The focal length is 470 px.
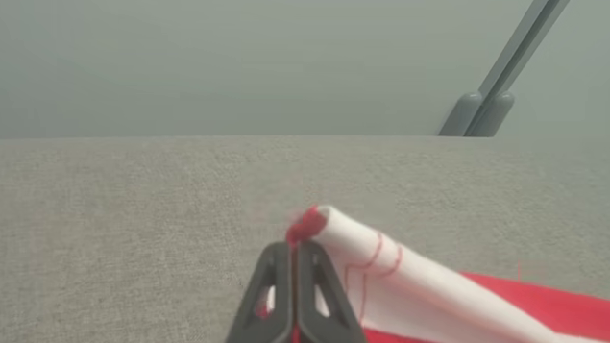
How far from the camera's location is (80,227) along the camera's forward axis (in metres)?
0.194

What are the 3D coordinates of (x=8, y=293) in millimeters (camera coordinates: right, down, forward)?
(-105, 43, 160)

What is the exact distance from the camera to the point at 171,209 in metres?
0.218

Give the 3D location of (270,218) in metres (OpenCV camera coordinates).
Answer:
(-0.017, 0.024, 0.231)

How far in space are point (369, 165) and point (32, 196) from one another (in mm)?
188

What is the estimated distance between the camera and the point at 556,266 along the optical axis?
268 mm

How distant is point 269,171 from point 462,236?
115 millimetres

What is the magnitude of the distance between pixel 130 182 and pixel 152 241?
0.042 m

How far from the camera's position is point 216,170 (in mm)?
254

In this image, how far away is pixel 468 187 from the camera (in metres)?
0.317

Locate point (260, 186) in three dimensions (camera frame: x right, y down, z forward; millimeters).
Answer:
(-24, 9, 252)

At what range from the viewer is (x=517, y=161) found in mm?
373

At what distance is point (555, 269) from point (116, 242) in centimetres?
23.5

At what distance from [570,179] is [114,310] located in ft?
1.155

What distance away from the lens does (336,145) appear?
312mm

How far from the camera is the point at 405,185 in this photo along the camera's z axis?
294 mm

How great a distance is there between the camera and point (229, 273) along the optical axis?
0.641ft
